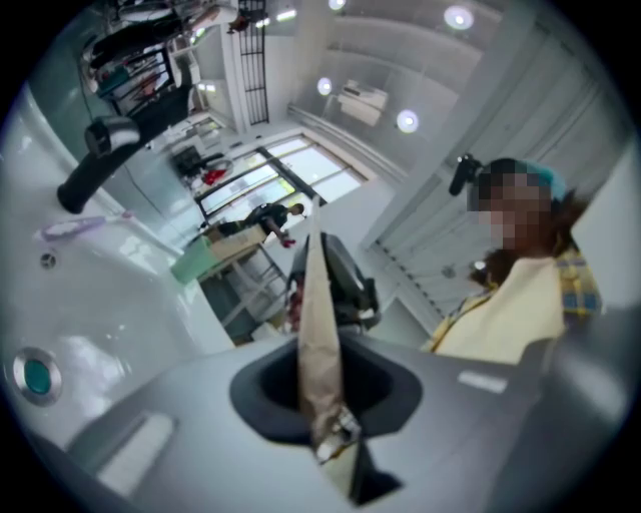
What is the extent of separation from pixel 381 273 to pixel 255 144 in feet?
17.247

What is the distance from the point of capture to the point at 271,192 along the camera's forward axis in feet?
11.686

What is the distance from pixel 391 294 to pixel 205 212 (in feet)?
14.854

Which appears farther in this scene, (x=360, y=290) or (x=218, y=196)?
(x=218, y=196)

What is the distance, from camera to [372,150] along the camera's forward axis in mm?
3662

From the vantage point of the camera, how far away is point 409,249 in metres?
2.374

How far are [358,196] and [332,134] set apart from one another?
2.899 m

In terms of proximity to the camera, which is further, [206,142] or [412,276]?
[206,142]

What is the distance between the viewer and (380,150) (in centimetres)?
420.3

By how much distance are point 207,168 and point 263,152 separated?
186.2 centimetres

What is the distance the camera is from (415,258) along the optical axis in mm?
2367

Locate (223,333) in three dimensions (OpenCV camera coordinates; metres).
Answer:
(-0.213, 0.167, 0.272)

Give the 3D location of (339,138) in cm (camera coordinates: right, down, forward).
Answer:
(55.2, -388.6, 423.4)

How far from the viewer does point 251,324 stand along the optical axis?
184.7 centimetres

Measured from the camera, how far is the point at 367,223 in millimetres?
3195

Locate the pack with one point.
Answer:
(318, 330)

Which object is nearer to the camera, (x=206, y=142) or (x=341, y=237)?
(x=341, y=237)

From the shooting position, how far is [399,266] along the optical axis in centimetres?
283.0
